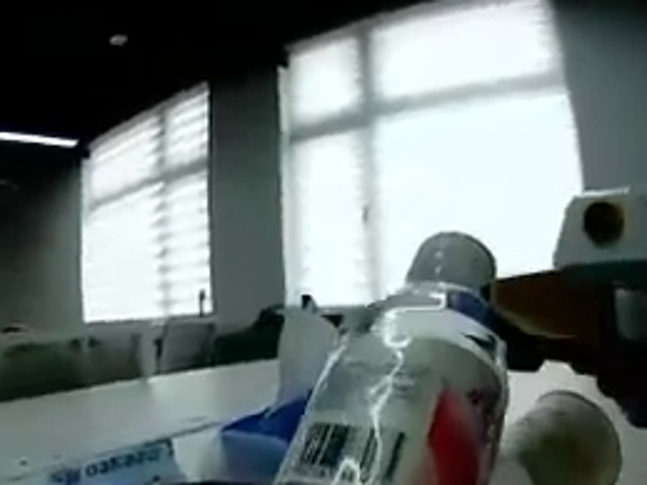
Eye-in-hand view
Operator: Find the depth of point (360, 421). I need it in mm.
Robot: Its depth is about 110 millimeters.
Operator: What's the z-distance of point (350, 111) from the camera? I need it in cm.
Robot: Looks like 308.1 centimeters.
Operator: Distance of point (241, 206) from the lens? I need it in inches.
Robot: The depth is 132.4 inches.
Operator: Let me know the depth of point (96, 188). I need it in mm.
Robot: Somewhere near 4421 millimeters.
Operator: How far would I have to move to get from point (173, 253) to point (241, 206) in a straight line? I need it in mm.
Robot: They're about 701 millimeters apart.
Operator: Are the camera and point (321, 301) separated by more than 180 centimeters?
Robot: yep
